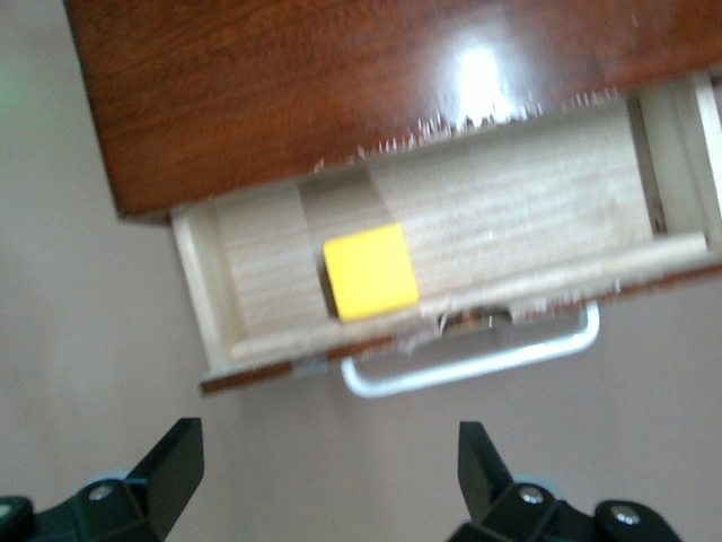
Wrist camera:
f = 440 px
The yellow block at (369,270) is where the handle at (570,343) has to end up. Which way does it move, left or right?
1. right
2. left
2
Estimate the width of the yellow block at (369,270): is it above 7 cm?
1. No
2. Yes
1
